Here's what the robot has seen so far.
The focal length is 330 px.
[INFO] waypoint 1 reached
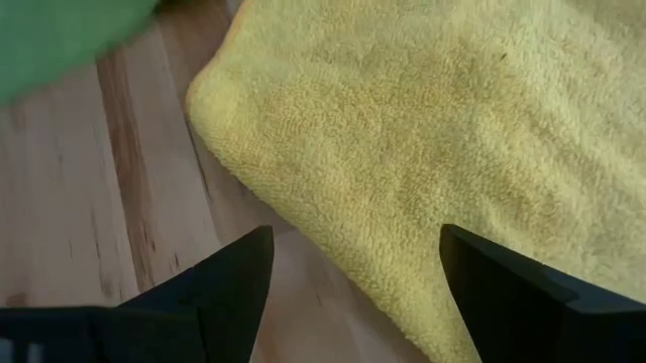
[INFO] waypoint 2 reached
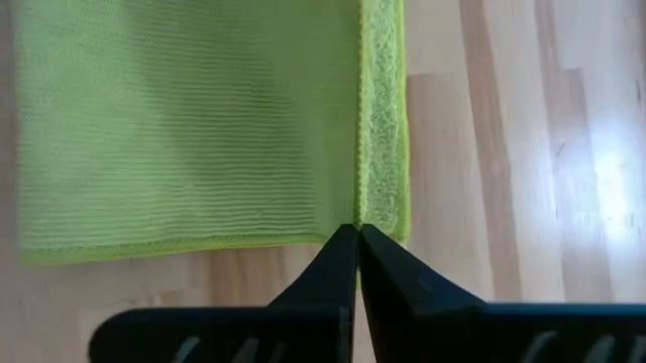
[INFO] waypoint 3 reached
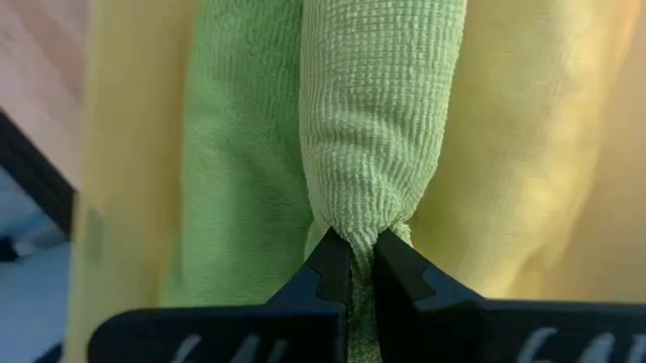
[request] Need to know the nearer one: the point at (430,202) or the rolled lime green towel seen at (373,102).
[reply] The rolled lime green towel seen at (373,102).
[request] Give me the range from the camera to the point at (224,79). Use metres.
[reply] 0.128 m.
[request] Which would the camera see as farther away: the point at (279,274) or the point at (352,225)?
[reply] The point at (279,274).
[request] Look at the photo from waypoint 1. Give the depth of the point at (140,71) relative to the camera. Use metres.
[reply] 0.190 m.
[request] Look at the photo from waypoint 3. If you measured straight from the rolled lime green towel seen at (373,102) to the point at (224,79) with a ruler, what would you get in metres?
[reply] 0.065 m.
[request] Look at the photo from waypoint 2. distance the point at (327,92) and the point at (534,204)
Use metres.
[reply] 0.123 m.
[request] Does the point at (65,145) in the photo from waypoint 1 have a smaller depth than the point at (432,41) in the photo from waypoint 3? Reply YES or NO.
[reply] NO.
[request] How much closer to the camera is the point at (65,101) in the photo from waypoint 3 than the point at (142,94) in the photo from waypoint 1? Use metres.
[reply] 0.025 m.
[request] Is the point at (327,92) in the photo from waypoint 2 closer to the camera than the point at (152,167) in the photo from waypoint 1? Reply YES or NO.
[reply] YES.
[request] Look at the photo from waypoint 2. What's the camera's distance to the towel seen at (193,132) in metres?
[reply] 0.124 m.
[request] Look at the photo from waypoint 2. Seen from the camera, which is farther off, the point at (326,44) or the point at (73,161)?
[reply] The point at (326,44).
